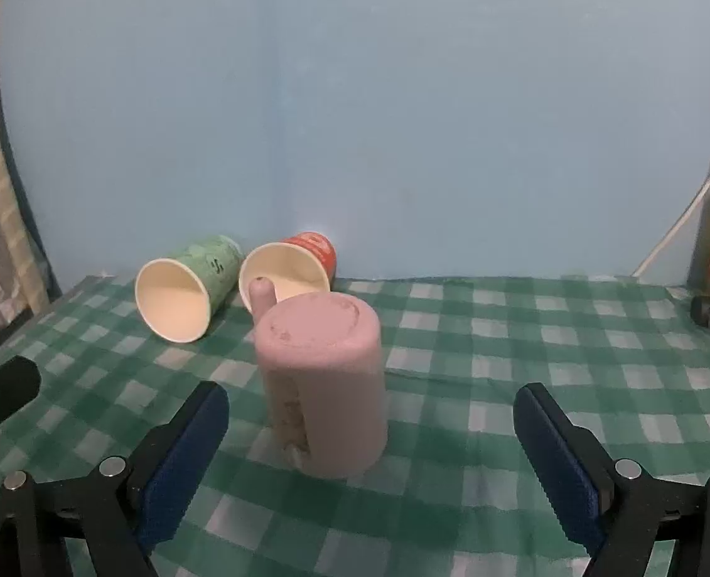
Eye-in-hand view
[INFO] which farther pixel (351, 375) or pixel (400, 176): pixel (400, 176)
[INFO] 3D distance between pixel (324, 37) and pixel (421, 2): 4.1 in
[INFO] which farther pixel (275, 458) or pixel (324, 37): pixel (324, 37)
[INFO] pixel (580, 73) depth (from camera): 11.8 in
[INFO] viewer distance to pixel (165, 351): 13.4 in
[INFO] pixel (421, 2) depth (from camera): 11.8 in
